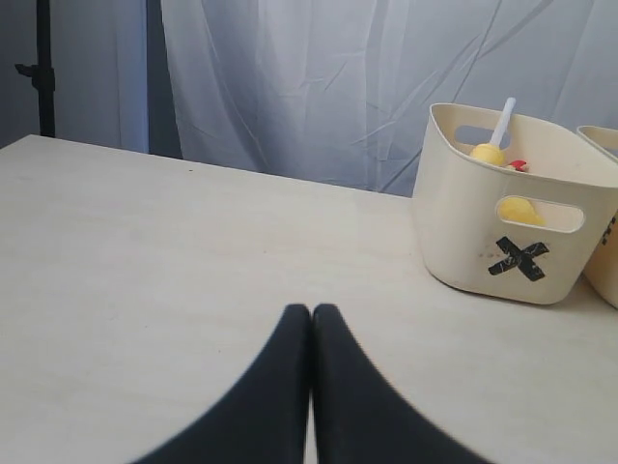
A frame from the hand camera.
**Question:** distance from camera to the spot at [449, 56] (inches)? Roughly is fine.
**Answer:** 29

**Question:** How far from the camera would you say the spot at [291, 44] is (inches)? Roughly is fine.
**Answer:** 31

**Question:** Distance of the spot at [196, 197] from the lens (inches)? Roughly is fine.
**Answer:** 24

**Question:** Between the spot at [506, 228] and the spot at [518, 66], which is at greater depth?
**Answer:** spot at [518, 66]

